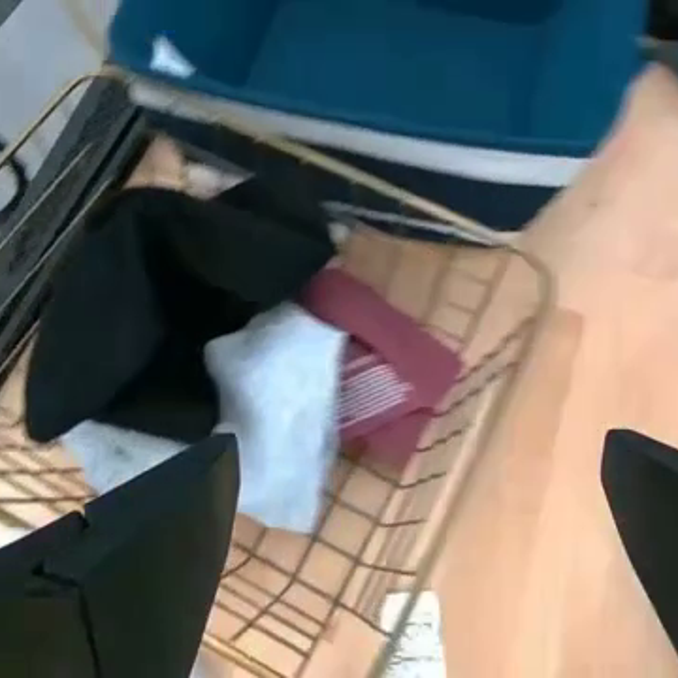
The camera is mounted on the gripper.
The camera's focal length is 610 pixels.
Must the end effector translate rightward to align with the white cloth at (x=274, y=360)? No.
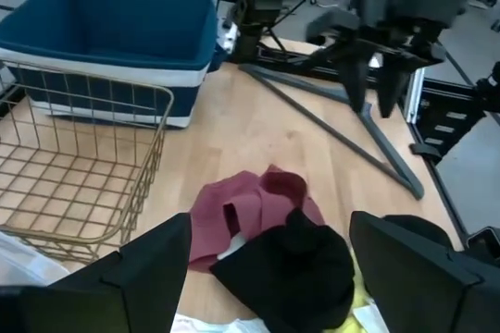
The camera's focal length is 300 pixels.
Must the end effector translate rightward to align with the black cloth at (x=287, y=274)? Yes.
